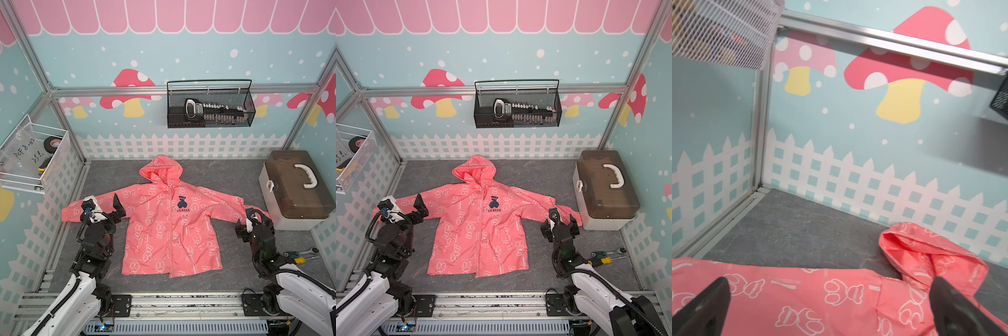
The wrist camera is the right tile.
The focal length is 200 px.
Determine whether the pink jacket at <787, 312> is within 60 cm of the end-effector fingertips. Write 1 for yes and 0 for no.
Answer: 1
